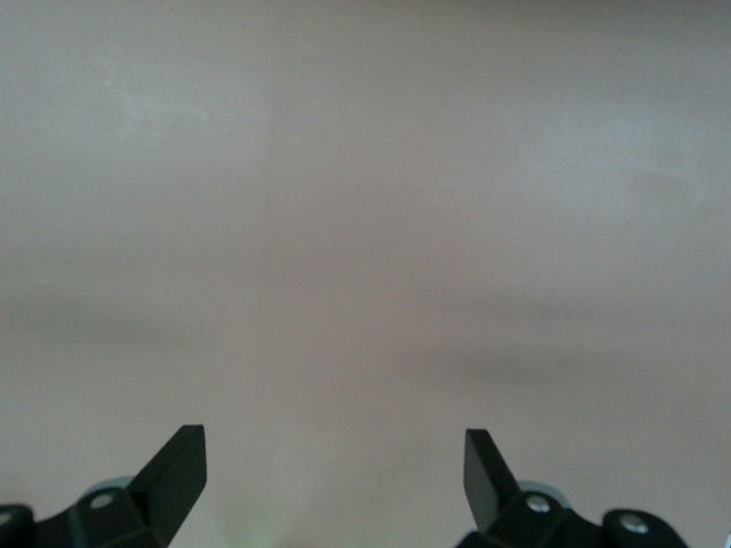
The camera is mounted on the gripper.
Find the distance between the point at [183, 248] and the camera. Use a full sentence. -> The distance between the lens and the point at [183, 248] is 22.3 inches.
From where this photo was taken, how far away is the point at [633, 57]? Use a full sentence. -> The point at [633, 57] lies at roughly 21.0 inches from the camera.
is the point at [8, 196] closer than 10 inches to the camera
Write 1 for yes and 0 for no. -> 0
